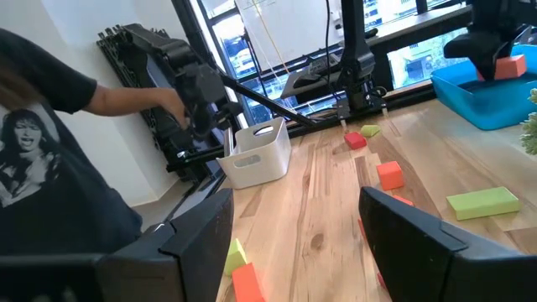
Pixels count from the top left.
In a coordinate system for this image where y increases upward, would the yellow-green cube near 492,201 get a lower y value than the red block near 243,275?
Answer:
no
If a horizontal line swept down the image from its top edge, which would it touch first, the red block near 243,275 or the yellow-green cube near 492,201?
Answer:
the yellow-green cube
If the picture were reflected across its vertical centre line, is the yellow-green cube near 492,201 then to the right or left of the red block near 243,275?
Answer:
left
If we keep only the pixel columns to the right of the yellow-green cube near 492,201's center, is the red block near 243,275's center kept?
Answer:
no
